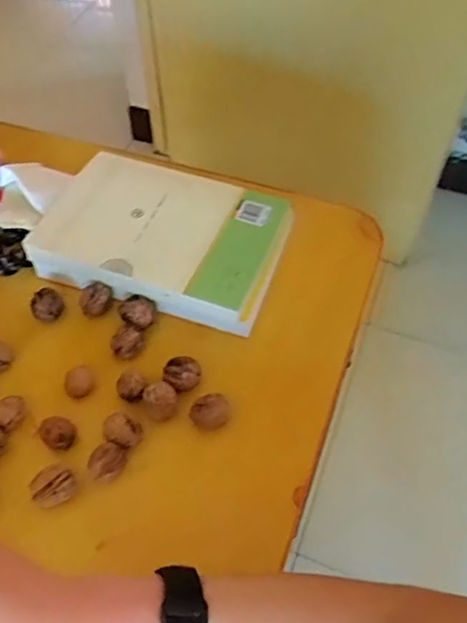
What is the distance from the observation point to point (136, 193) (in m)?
0.62

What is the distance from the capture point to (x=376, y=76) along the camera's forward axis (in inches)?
55.39

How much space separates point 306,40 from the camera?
1.43m

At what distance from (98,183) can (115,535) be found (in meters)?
0.37

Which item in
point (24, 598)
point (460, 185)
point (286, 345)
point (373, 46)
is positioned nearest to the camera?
point (24, 598)

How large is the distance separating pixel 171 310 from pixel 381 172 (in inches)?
49.21

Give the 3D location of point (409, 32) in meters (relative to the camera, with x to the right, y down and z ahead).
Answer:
(0.375, -0.595, 1.238)

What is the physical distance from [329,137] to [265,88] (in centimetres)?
23.1

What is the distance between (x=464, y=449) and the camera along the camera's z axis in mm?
1466

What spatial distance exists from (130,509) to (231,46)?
4.505ft

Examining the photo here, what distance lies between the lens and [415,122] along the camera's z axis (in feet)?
4.77

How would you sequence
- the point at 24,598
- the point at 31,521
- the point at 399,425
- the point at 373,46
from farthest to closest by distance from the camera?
the point at 399,425
the point at 373,46
the point at 31,521
the point at 24,598

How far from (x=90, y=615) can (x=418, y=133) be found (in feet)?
4.68

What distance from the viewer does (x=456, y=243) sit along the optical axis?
1.77 m

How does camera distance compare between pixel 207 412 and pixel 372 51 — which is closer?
pixel 207 412

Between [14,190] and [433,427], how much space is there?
123.2 centimetres

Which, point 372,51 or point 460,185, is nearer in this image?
point 372,51

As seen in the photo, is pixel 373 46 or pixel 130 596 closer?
pixel 130 596

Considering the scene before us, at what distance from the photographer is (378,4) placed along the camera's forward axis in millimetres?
1235

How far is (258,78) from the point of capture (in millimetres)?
1592

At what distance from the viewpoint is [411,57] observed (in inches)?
51.00

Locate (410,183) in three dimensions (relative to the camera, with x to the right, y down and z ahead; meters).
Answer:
(0.499, -0.363, 1.638)

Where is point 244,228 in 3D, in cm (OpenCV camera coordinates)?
(1.1, -8.6, 59.5)
